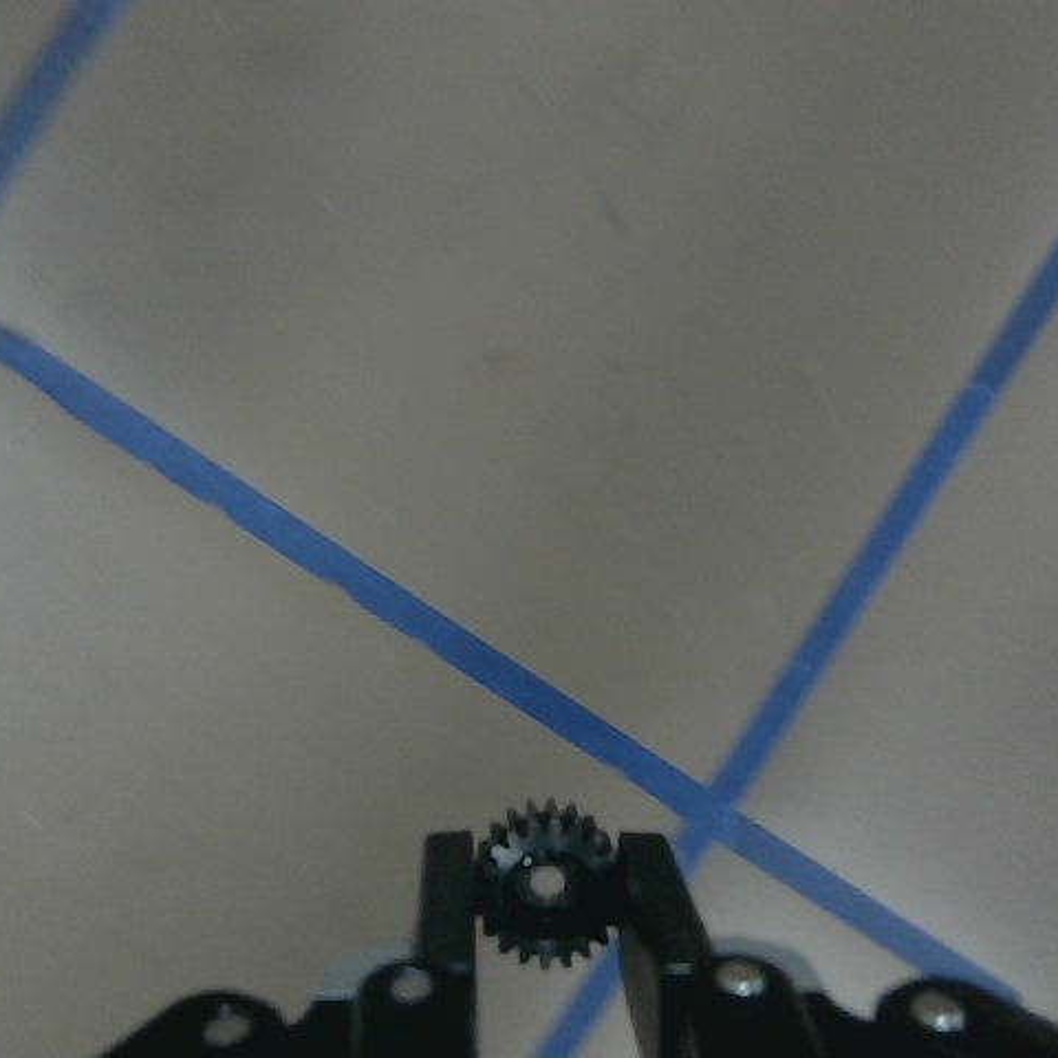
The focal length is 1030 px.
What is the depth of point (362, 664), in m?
0.27
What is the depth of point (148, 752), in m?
0.26
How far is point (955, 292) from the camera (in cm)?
27.5
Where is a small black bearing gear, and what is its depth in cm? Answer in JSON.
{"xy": [549, 902], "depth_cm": 14.0}
